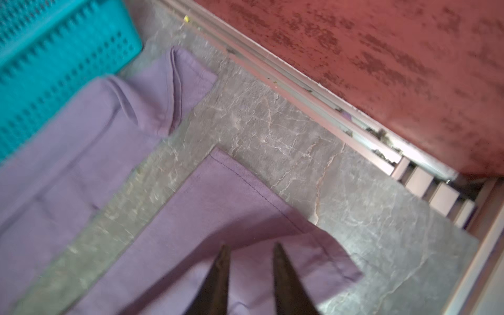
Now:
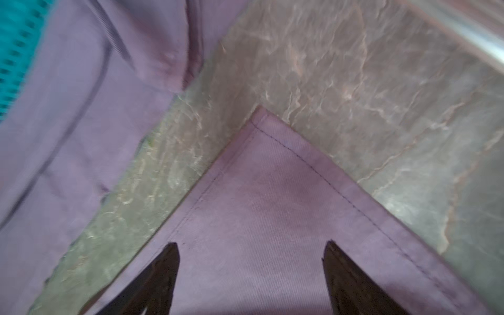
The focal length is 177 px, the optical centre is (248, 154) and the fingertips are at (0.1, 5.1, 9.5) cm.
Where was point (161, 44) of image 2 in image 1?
[156, 110]
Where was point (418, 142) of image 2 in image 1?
[298, 164]
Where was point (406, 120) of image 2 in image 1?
[291, 152]
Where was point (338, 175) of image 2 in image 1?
[259, 183]
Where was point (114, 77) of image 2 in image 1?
[116, 128]
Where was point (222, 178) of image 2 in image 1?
[190, 191]
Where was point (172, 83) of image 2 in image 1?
[162, 132]
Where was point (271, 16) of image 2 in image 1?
[222, 98]
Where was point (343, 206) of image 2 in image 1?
[262, 202]
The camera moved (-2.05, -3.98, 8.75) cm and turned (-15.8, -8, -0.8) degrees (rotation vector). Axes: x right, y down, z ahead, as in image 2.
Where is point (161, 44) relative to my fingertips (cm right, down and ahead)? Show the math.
Same point in image 1: (156, 110)
Lens distortion: small
Corrected for the turn = (156, 110) rotated by (15.8, 8, 0.8) degrees = (178, 56)
Shift in x = 178 - 161 = 17 px
Pixels from centre = 178 - 248 = -70 px
Depth = (focal length × move right - pixels from centre × move ahead) / shift = (177 × (-2.05) - (-70) × 8.75) / 17 = (-362.85 - (-612.5)) / 17 = 249.65 / 17 = 14.7 cm
Right of the camera ≈ -7.3 cm
Down from the camera ≈ -8.6 cm
From the fingertips = (right, down, depth) - fingertips = (-7.3, -8.6, 14.7) - (0.1, 5.1, 9.5) = (-7.4, -13.7, 5.2) cm
Would closing now pinch that exact spot? no
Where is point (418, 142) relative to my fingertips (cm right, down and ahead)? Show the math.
Same point in image 1: (298, 164)
Lens distortion: small
Corrected for the turn = (298, 164) rotated by (15.8, 8, 0.8) degrees = (328, 115)
Shift in x = 328 - 418 = -90 px
Pixels from centre = 328 - 248 = 80 px
Depth = (focal length × move right - pixels from centre × move ahead) / shift = (177 × (-2.05) - 80 × 8.75) / (-90) = (-362.85 - 700) / (-90) = -1062.85 / (-90) = 11.8 cm
Right of the camera = (x - centre x) × depth / focal length = (418 - 248) × 11.8 / 177 = 11.3 cm
Down from the camera = (y - centre y) × depth / focal length = (142 - 154) × 11.8 / 177 = -0.8 cm
From the fingertips = (right, down, depth) - fingertips = (11.3, -0.8, 11.8) - (0.1, 5.1, 9.5) = (11.2, -5.9, 2.3) cm
Would closing now pinch that exact spot? no
